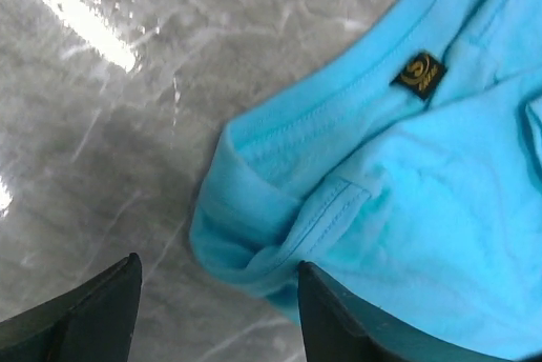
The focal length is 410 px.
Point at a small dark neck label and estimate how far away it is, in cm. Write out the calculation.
Location: (421, 75)
Endpoints: (410, 90), (434, 59)
Apparent span = √((434 − 410)² + (90 − 59)²) = 39 px
Actual span ≈ 1.6 cm
Distance from the camera = focal length × actual span / apparent span = 410 × 1.6 / 39 = 16.8 cm
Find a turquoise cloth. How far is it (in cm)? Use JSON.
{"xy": [431, 205], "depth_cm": 18.4}
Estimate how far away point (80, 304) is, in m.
0.10
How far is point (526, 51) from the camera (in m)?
0.19
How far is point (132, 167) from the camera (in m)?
0.15
